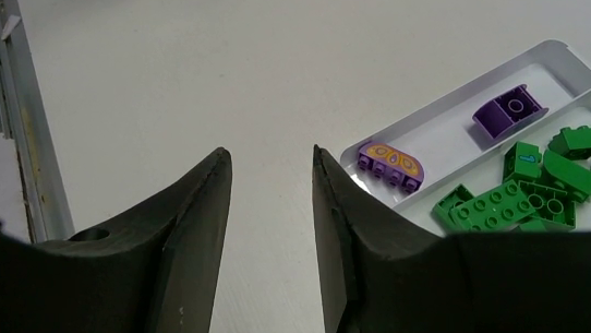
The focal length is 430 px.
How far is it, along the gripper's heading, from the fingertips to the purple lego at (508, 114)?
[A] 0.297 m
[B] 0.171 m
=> B
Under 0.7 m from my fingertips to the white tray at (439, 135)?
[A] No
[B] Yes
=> B
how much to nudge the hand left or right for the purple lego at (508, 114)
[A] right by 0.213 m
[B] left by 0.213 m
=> A
